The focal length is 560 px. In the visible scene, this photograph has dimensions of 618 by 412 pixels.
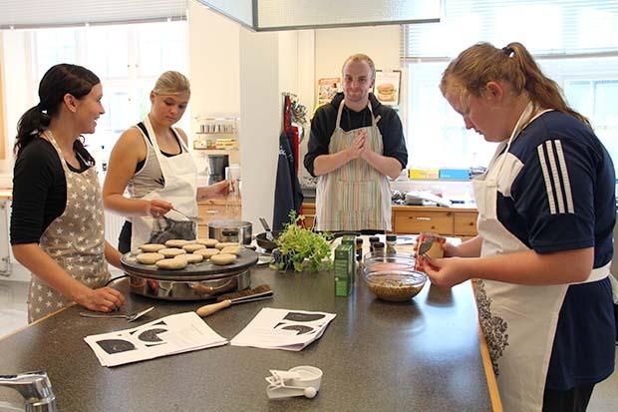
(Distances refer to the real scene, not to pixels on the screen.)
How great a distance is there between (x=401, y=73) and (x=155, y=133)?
9.28 feet

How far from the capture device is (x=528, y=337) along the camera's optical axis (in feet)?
4.31

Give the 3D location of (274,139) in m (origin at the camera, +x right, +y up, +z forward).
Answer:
(-0.24, 0.47, 3.93)

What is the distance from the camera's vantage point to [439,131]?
15.6 feet

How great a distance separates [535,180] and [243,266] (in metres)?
0.84

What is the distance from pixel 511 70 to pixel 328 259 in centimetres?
97

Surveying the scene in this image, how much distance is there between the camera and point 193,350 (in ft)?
4.18

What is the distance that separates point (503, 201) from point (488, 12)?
3590 mm

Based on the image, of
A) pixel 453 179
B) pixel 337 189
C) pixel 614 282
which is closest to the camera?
pixel 614 282

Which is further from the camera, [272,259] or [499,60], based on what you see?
[272,259]

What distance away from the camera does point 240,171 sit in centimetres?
401

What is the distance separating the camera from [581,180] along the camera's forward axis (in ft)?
3.81

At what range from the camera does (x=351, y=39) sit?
15.3 ft

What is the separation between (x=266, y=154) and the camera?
3934 millimetres

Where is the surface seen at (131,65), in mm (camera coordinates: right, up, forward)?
(-1652, 1305, 5176)

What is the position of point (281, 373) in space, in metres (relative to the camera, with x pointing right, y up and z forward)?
(-0.05, -0.32, 1.07)

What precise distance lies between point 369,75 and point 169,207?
1.35 m

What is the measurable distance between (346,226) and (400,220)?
4.03 ft

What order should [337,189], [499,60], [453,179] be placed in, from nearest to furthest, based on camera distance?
[499,60] → [337,189] → [453,179]

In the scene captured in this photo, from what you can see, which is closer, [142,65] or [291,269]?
[291,269]

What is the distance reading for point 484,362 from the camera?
3.98ft

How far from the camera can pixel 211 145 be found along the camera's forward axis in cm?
475

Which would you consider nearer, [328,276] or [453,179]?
[328,276]
